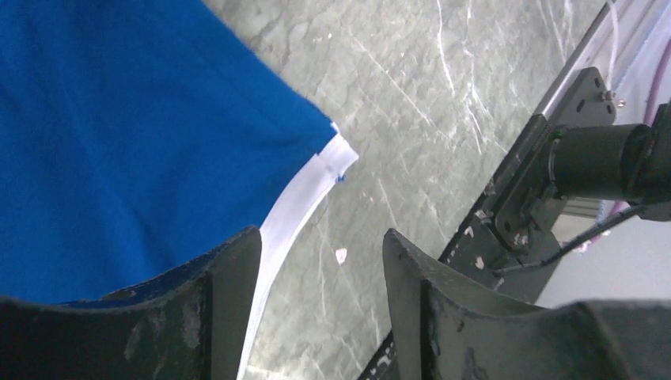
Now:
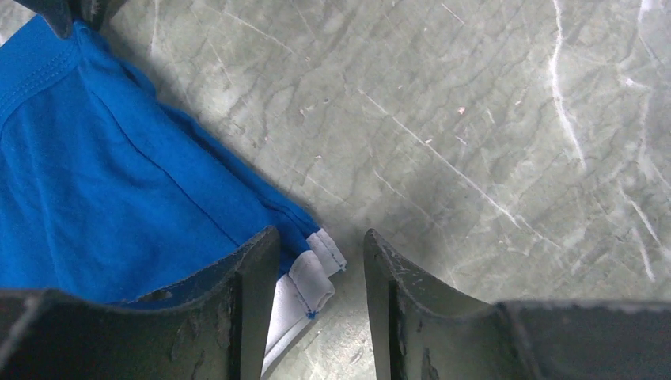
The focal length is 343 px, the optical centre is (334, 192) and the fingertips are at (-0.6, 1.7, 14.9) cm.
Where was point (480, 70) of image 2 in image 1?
[410, 33]
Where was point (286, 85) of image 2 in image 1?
[303, 20]
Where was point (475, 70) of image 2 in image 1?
[408, 33]
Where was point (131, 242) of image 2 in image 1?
[174, 134]
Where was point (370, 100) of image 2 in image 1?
[356, 41]
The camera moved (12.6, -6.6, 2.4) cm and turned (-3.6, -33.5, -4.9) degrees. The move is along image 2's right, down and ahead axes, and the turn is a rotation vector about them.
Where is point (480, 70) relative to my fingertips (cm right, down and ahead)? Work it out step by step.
In image 1: (410, 33)
Lens distortion: small
Corrected for the turn = (410, 33) rotated by (3.6, 33.5, 4.9) degrees = (725, -50)
Shift in x = 725 - 480 = 245 px
Pixels from centre = 725 - 334 = 391 px
Depth = (focal length · move right - pixels from centre · move ahead) / shift = (343 · 12.6 - 391 · 2.4) / 245 = (4321.8 - 938.4) / 245 = 3383.4 / 245 = 13.8 cm
Right of the camera = (x - centre x) · depth / focal length = (480 - 334) · 13.8 / 343 = 5.9 cm
Down from the camera = (y - centre y) · depth / focal length = (70 - 192) · 13.8 / 343 = -4.9 cm
From the fingertips = (right, down, depth) - fingertips = (5.9, -4.9, 13.8) - (-0.6, 1.7, 14.9) = (6.5, -6.6, -1.1) cm
Between the fingers? no
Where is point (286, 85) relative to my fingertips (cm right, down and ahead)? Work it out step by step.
In image 1: (303, 20)
Lens distortion: small
Corrected for the turn = (303, 20) rotated by (3.6, 33.5, 4.9) degrees = (542, -30)
Shift in x = 542 - 286 = 256 px
Pixels from centre = 542 - 334 = 208 px
Depth = (focal length · move right - pixels from centre · move ahead) / shift = (343 · 12.6 - 208 · 2.4) / 256 = (4321.8 - 499.2) / 256 = 3822.6 / 256 = 14.9 cm
Right of the camera = (x - centre x) · depth / focal length = (286 - 334) · 14.9 / 343 = -2.1 cm
Down from the camera = (y - centre y) · depth / focal length = (85 - 192) · 14.9 / 343 = -4.6 cm
From the fingertips = (right, down, depth) - fingertips = (-2.1, -4.6, 14.9) - (-0.6, 1.7, 14.9) = (-1.5, -6.3, 0.0) cm
Between the fingers? no
